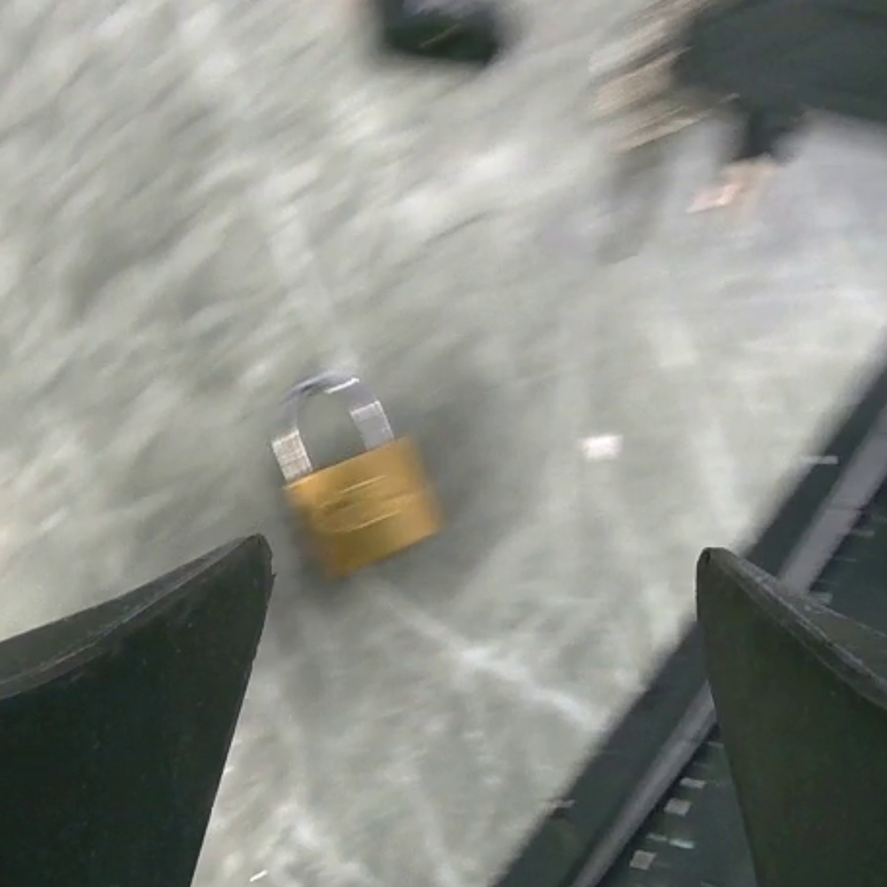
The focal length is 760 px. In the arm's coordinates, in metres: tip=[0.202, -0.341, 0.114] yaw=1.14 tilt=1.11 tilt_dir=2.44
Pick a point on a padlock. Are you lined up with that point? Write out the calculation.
Padlock: at (369, 505)
Spot straight below the gripper: (362, 570)
Error right in the image ≈ 0.001 m
Error up in the image ≈ 0.019 m
Image right, in the arm's axes = (cos(yaw), sin(yaw)) = (cos(1.14), sin(1.14)) = (0.418, 0.909)
Image up, in the arm's axes = (-sin(yaw), cos(yaw)) = (-0.909, 0.418)
Move = error right × image right + error up × image up = 0.001 × (0.418, 0.909) + 0.019 × (-0.909, 0.418) = (-0.017, 0.009) m
New position = tip + move = (0.202, -0.341) + (-0.017, 0.009) = (0.185, -0.332) m
Length of the move = √((-0.017)² + 0.009²) = 0.019 m
Lined up (within 0.02 m)? 0.019 < 0.02, so yes
